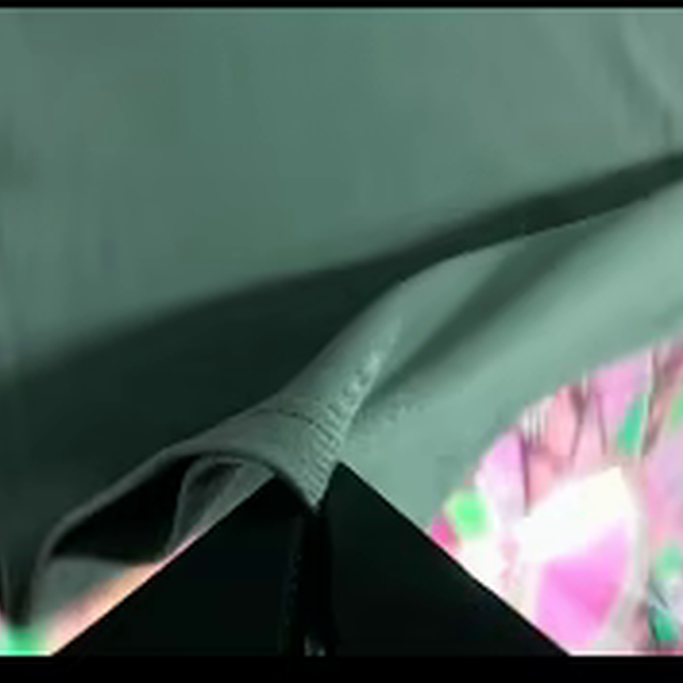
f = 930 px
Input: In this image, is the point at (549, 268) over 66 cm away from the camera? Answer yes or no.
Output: no
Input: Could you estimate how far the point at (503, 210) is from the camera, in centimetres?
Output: about 39.3 cm
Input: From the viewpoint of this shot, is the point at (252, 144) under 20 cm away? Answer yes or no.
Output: no
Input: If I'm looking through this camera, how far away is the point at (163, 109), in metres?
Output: about 0.278 m
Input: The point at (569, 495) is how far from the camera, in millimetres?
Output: about 469 mm
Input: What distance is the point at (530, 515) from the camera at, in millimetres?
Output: about 451 mm
